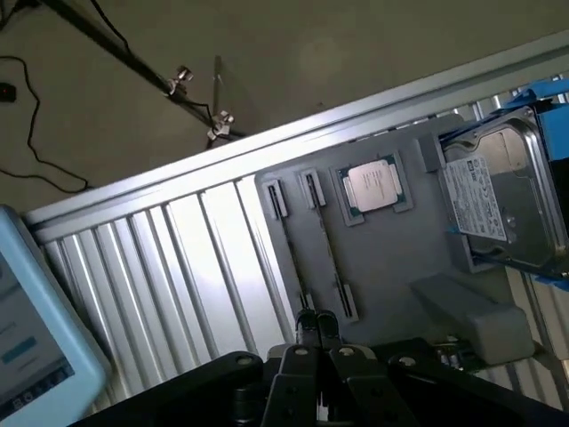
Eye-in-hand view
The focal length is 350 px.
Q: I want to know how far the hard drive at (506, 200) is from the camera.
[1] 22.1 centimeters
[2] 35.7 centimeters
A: 1
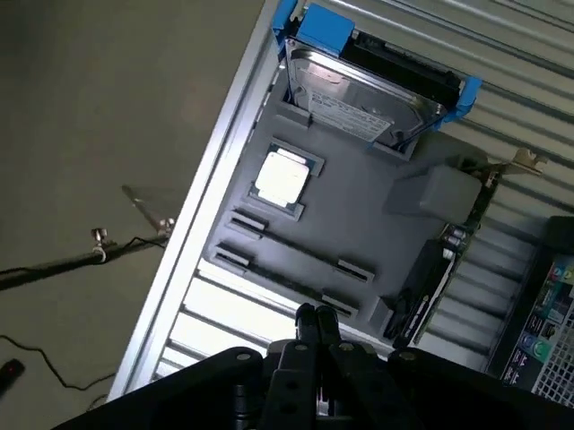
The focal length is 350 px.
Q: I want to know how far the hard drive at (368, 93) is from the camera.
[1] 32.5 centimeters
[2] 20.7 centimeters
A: 2
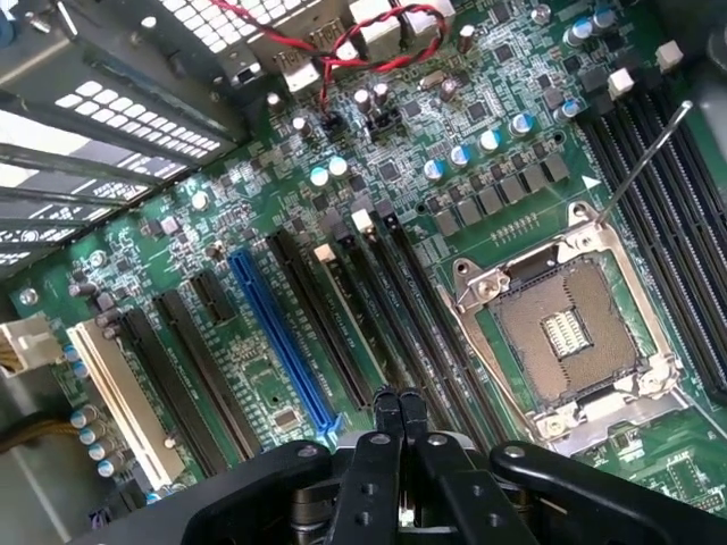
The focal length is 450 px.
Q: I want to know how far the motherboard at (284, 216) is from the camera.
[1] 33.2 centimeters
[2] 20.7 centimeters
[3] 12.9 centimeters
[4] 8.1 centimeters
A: 2
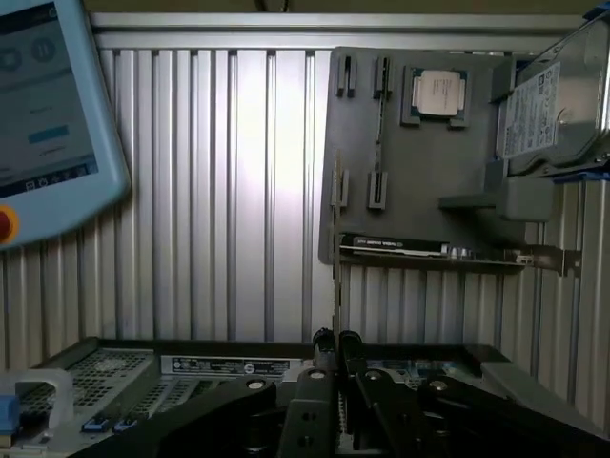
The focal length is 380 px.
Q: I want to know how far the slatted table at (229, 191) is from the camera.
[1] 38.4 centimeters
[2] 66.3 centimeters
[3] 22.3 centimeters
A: 1
